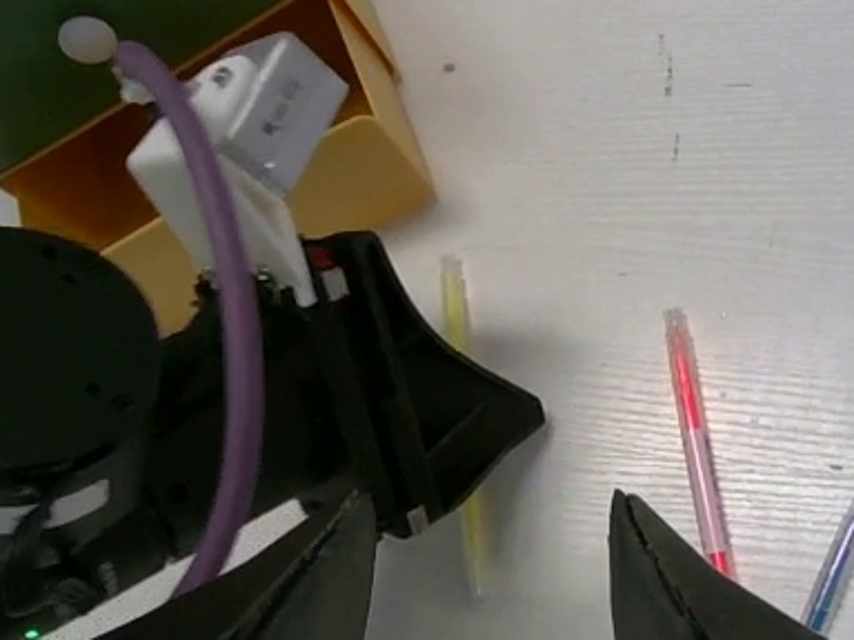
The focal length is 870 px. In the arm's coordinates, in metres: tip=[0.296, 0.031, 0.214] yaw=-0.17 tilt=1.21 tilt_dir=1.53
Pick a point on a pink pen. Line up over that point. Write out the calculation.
Pink pen: pixel (677, 332)
Spot straight below the gripper: (677, 611)
Error right in the image: about 0.005 m
Error up in the image: about 0.111 m
Image right, in the arm's axes = (cos(yaw), sin(yaw)) = (cos(-0.17), sin(-0.17)) = (0.986, -0.169)
Image up, in the arm's axes = (-sin(yaw), cos(yaw)) = (0.169, 0.986)
Move = error right * image right + error up * image up = 0.005 * (0.986, -0.169) + 0.111 * (0.169, 0.986) = (0.024, 0.109) m
New position = tip + move = (0.296, 0.031) + (0.024, 0.109) = (0.320, 0.140) m
Length of the move = sqrt(0.024^2 + 0.109^2) = 0.112 m
Lined up to begin with (within 0.02 m)? 0.112 >= 0.02, so no
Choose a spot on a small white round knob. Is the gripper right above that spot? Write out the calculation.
Small white round knob: pixel (85, 38)
Spot straight below the gripper: (677, 611)
Error right in the image: about -0.209 m
Error up in the image: about 0.221 m
Image right, in the arm's axes = (cos(yaw), sin(yaw)) = (cos(-0.17), sin(-0.17)) = (0.986, -0.169)
Image up, in the arm's axes = (-sin(yaw), cos(yaw)) = (0.169, 0.986)
Move = error right * image right + error up * image up = -0.209 * (0.986, -0.169) + 0.221 * (0.169, 0.986) = (-0.169, 0.253) m
New position = tip + move = (0.296, 0.031) + (-0.169, 0.253) = (0.127, 0.284) m
Length of the move = sqrt((-0.169)^2 + 0.253^2) = 0.304 m
Lined up (within 0.02 m)? 0.304 >= 0.02, so no
